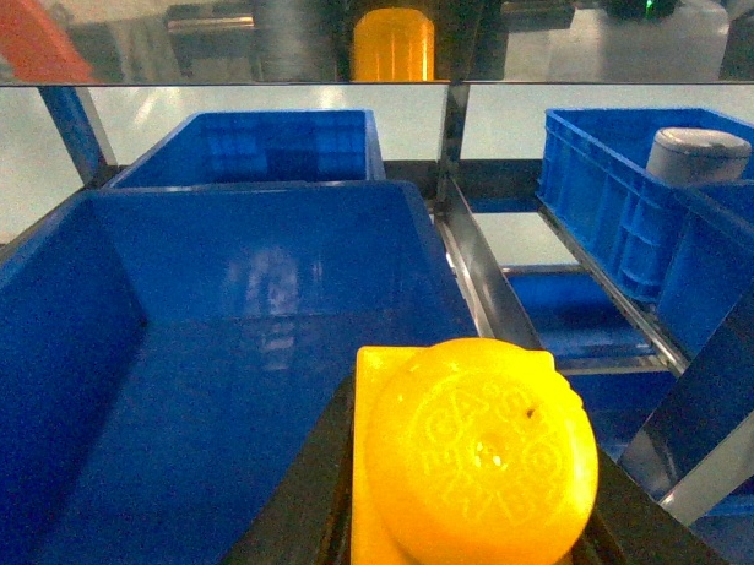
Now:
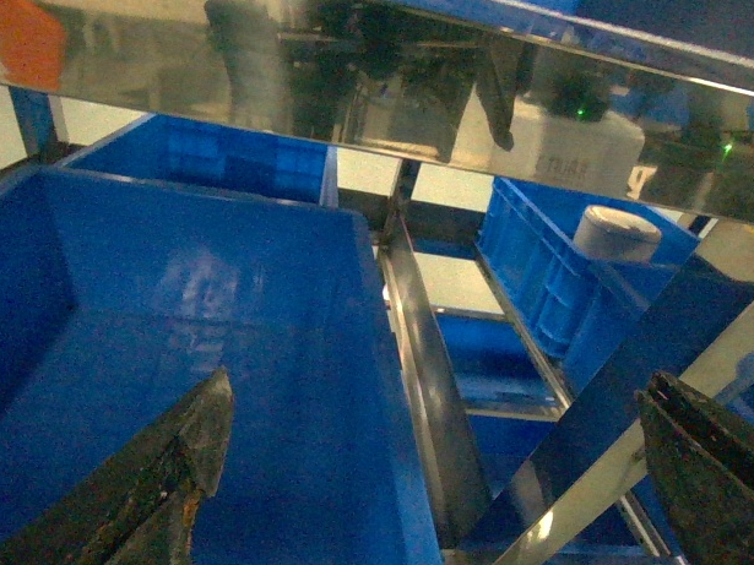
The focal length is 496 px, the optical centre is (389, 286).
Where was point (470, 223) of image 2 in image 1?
[527, 173]
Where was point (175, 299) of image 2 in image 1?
[240, 301]
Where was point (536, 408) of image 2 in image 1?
[630, 359]
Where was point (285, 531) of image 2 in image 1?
hidden
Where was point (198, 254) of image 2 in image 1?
[254, 251]
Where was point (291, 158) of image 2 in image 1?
[330, 138]
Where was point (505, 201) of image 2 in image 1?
[563, 142]
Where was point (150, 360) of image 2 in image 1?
[225, 366]
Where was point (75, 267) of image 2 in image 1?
[140, 285]
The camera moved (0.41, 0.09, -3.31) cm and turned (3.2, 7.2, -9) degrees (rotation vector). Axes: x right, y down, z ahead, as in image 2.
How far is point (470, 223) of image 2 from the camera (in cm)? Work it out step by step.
Match in image 1: (527, 173)
Lens distortion: small
Corrected for the turn = (527, 173) rotated by (-3.2, -7.2, 9) degrees = (474, 222)
Disparity in x = 474 - 470 = 4 px, too small to triangulate
Depth ≈ 108.1 cm
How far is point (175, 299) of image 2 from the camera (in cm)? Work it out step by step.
Match in image 1: (240, 301)
Lens distortion: small
Corrected for the turn = (240, 301) rotated by (-3.2, -7.2, 9) degrees = (166, 300)
Disparity in x = 166 - 175 = -9 px, too small to triangulate
Depth ≈ 59.7 cm
